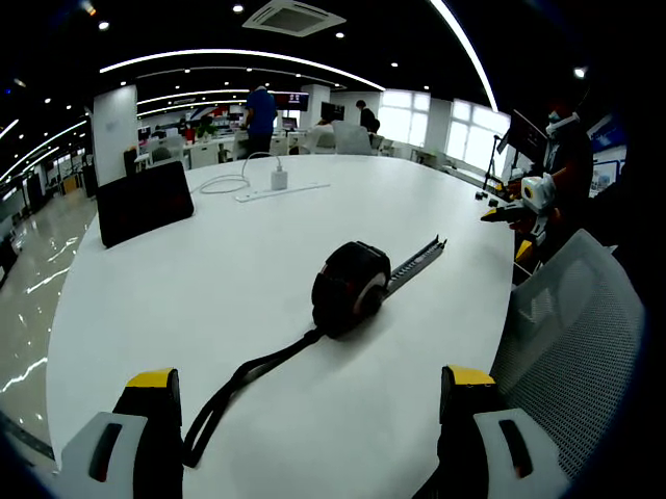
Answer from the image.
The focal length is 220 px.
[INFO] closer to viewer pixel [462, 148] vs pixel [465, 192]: Pixel [465, 192]
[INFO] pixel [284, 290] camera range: 0.27 meters
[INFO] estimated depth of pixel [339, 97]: 5.72 meters
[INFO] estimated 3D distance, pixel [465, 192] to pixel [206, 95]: 6.74 meters
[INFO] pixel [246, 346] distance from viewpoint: 0.20 meters
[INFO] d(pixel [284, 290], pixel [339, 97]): 7.74 meters
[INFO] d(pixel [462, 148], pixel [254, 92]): 4.56 meters
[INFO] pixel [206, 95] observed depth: 4.22 meters
